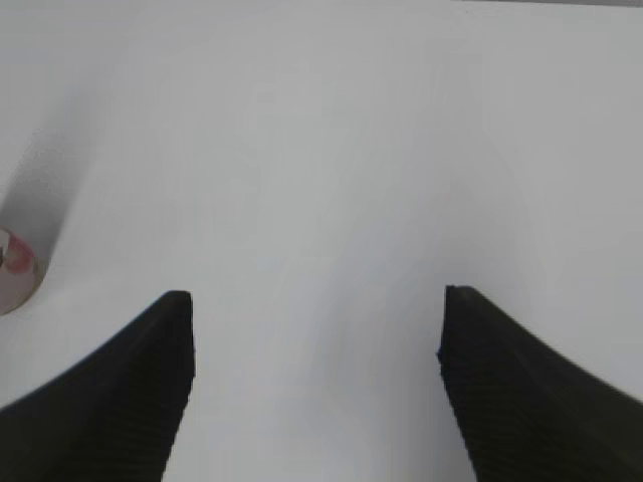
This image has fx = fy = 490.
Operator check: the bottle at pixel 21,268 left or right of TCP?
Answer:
left
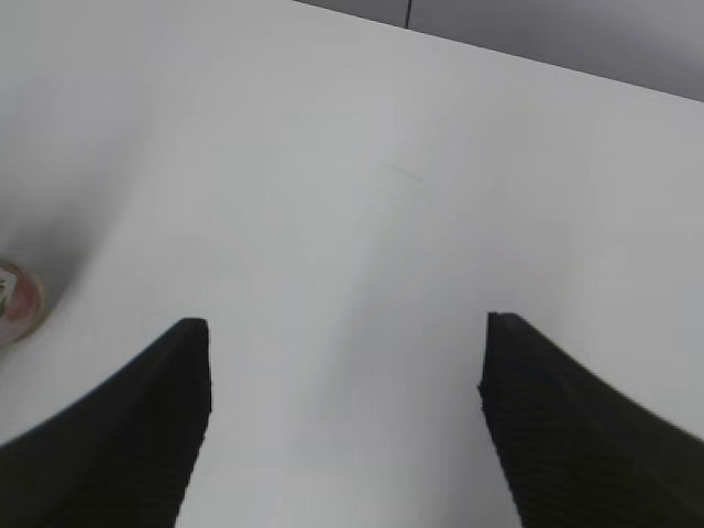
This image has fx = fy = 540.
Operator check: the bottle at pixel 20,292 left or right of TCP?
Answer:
left
